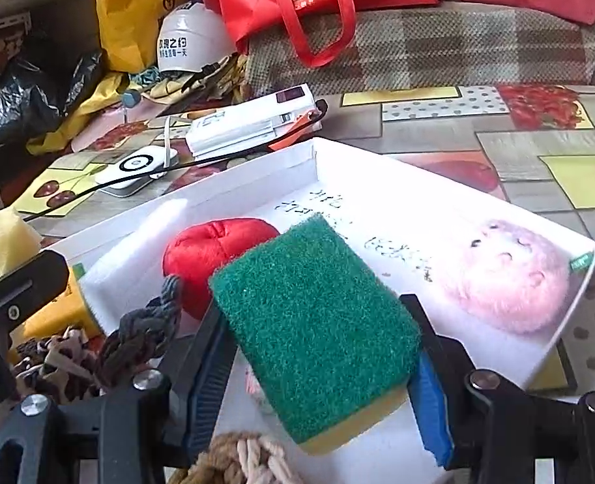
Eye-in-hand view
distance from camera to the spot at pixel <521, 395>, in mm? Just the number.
70
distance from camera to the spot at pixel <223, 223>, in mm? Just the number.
223
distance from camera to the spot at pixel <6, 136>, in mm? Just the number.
797
